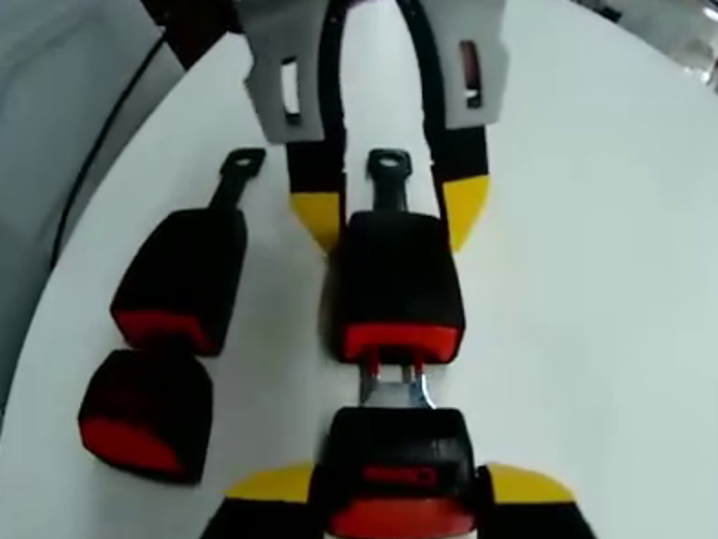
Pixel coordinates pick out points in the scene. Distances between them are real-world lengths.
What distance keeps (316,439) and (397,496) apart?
48 mm

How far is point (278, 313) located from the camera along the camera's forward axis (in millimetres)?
180

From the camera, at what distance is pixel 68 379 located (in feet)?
0.50

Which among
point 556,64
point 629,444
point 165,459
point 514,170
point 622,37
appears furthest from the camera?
point 622,37

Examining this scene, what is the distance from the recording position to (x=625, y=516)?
0.11 meters

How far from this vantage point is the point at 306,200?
16.0cm

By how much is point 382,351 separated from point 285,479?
74mm

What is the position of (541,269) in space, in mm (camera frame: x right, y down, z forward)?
(102, -1, 201)

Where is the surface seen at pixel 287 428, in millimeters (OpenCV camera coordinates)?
(-29, 63, 145)

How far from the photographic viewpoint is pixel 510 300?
0.19m

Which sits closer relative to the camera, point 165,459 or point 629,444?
point 165,459

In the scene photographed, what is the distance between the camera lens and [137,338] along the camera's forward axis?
0.15 meters

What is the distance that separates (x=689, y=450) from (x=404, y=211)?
0.675ft

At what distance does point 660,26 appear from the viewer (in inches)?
43.60

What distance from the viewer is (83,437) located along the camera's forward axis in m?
0.11

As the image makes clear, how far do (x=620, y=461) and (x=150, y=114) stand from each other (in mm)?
472

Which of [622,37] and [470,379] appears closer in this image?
[470,379]

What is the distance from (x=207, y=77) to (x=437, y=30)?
351 millimetres

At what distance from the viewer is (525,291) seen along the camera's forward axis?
0.19 metres

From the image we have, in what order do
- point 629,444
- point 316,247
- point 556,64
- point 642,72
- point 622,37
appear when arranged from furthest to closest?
point 622,37 → point 642,72 → point 556,64 → point 316,247 → point 629,444

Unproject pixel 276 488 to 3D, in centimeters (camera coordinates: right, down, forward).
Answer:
(-2.2, 5.6, 8.6)

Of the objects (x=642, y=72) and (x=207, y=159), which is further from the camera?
(x=642, y=72)

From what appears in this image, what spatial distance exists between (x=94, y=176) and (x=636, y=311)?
1.377 feet
